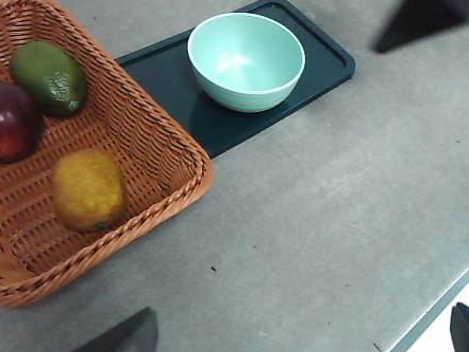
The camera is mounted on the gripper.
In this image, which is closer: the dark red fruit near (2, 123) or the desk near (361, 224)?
dark red fruit
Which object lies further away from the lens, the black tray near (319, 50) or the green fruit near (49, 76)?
black tray
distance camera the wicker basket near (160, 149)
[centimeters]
43.3
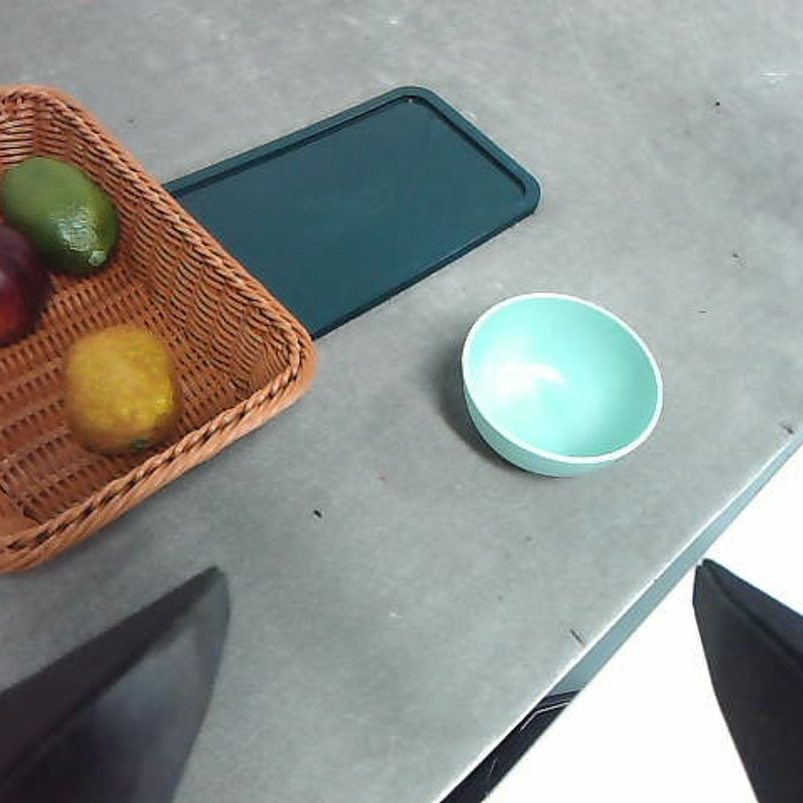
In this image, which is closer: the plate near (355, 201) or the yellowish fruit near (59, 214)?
yellowish fruit
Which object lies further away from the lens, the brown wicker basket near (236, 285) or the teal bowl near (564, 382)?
teal bowl
